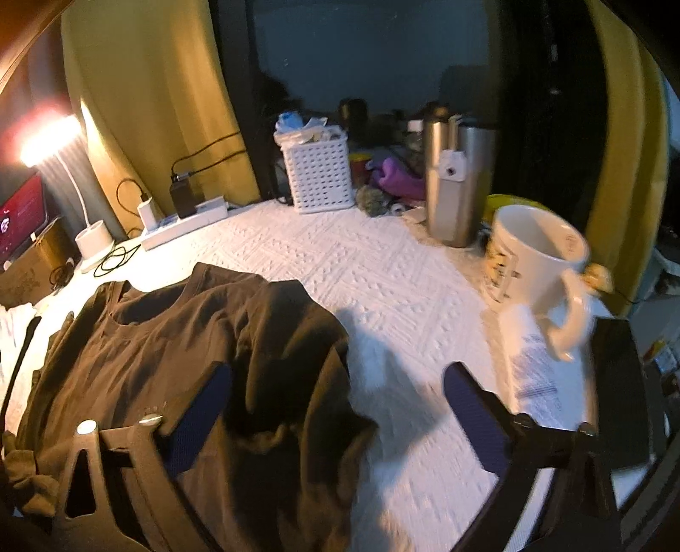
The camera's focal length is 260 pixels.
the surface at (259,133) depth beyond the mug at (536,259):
22 centimeters
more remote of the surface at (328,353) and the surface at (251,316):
the surface at (251,316)
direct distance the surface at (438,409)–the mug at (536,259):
13 centimeters
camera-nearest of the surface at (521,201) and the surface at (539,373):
the surface at (539,373)
